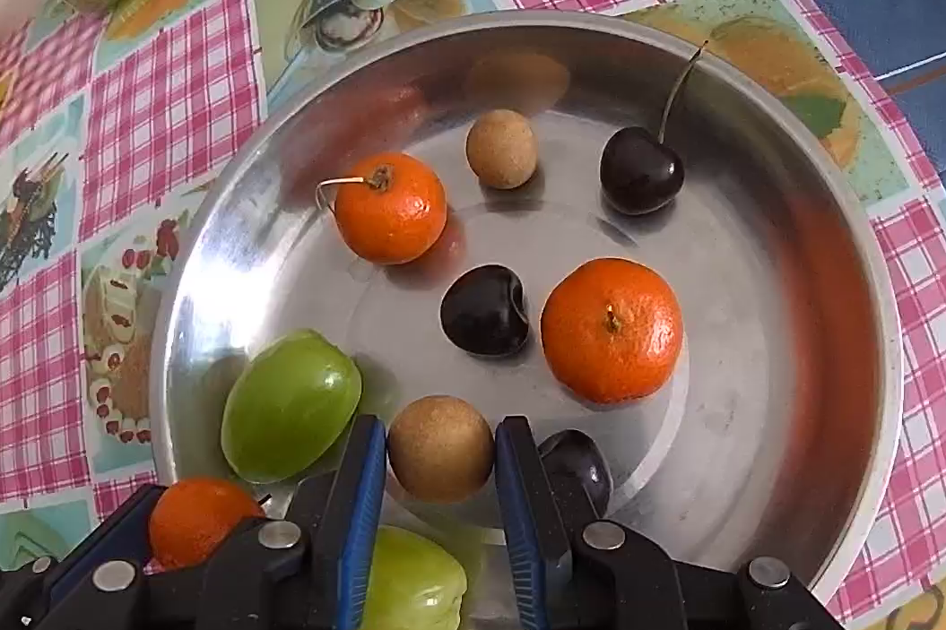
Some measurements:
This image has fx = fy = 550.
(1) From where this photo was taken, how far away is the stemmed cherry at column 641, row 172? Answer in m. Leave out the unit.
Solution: 0.161
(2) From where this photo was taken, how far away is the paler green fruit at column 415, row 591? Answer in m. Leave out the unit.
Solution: 0.131
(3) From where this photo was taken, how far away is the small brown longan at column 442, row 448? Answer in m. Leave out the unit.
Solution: 0.117
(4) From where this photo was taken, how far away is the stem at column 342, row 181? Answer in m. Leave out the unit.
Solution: 0.168
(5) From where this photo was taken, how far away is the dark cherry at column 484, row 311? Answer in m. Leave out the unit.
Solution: 0.160
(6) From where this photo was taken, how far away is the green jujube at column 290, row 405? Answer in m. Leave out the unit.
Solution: 0.157
